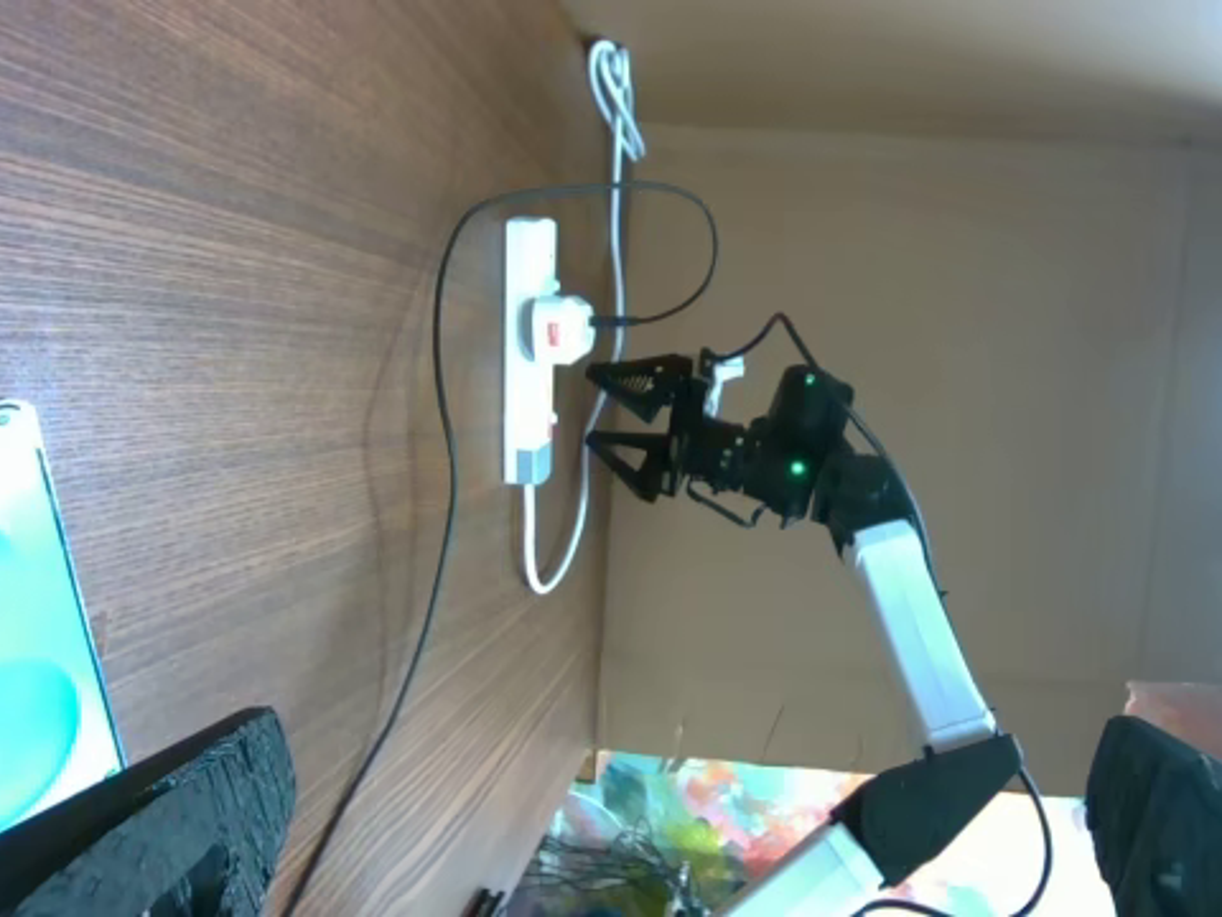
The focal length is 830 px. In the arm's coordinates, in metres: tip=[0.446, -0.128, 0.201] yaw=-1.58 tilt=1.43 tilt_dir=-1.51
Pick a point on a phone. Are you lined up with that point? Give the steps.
Phone: pixel (3, 739)
Spot straight below the gripper: left of the image
Gap right in the image: about 0.079 m
Gap up in the image: about -0.095 m
Image right, in the arm's axes = (cos(yaw), sin(yaw)) = (cos(-1.58), sin(-1.58)) = (-0.009, -1.000)
Image up, in the arm's axes = (-sin(yaw), cos(yaw)) = (1.000, -0.009)
Move = gap right * image right + gap up * image up = 0.079 * (-0.009, -1.000) + (-0.095) * (1.000, -0.009) = (-0.096, -0.078) m
New position = tip + move = (0.446, -0.128) + (-0.096, -0.078) = (0.350, -0.206) m
Distance to move = sqrt((-0.096)^2 + (-0.078)^2) = 0.124 m
Lined up (within 0.02 m)? 0.124 >= 0.02, so no
